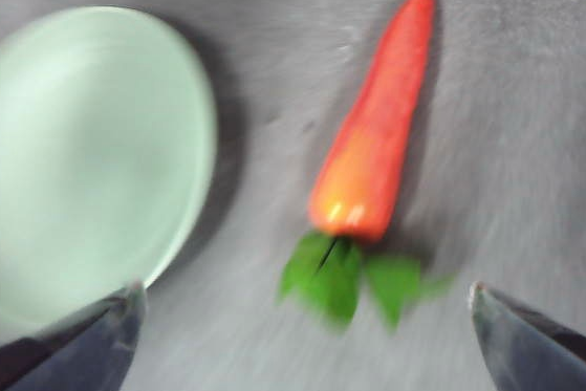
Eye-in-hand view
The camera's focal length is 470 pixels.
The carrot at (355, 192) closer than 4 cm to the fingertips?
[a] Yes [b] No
[b] No
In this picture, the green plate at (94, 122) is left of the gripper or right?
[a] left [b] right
[a] left
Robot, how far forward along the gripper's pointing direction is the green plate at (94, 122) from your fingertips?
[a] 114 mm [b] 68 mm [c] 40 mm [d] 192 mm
[d] 192 mm
